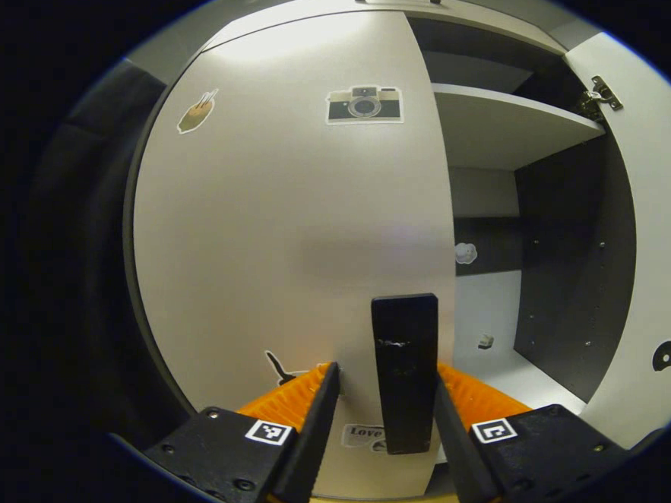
(1) Give the depth of the white shelf at [503, 124] relative to the camera.
Solution: It's about 19 centimetres away.
(2) Given the spot at pixel [466, 378] and the spot at pixel [286, 135], return the one farther from the camera.
Solution: The spot at pixel [286, 135] is the farther one.
(3) What depth does the camera see the spot at pixel [403, 176] at?
Solution: Around 13 centimetres.
(4) what depth is the spot at pixel [413, 134] at
Solution: That's 12 centimetres.
(5) Is the spot at pixel [475, 229] in front of the spot at pixel [245, 141], as seen from the camera? Return a boolean.
Solution: False
(6) Where along the depth axis is the spot at pixel [432, 226], counting from the camera?
Solution: 13 centimetres from the camera.
